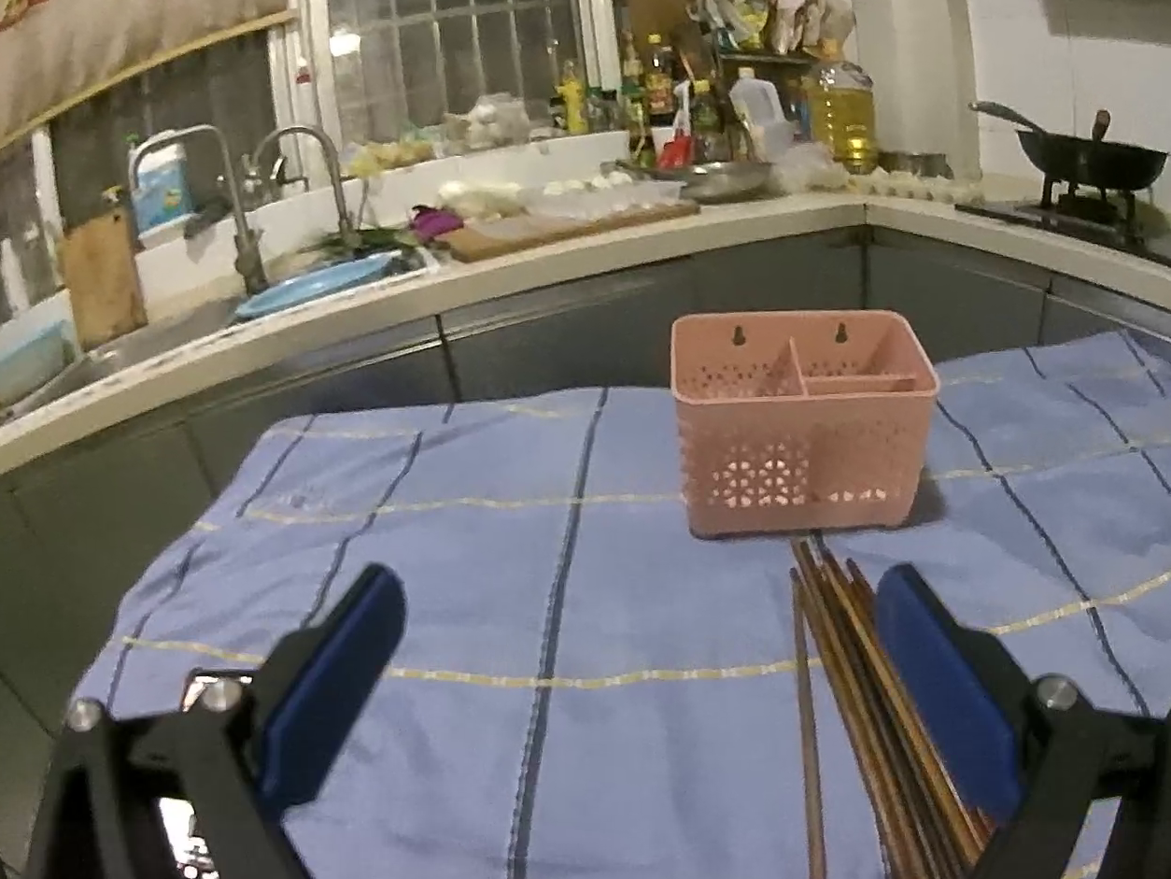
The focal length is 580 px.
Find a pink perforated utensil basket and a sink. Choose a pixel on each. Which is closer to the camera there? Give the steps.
Pink perforated utensil basket: pixel (803, 426), depth ≈ 32.9 cm
Sink: pixel (162, 333), depth ≈ 77.7 cm
Compare the depths: 32.9 < 77.7
Closer to the camera: pink perforated utensil basket
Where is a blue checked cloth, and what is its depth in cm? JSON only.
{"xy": [535, 575], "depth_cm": 35.3}
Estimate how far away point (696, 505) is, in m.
0.366
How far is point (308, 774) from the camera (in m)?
0.064
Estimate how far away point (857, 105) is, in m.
1.057
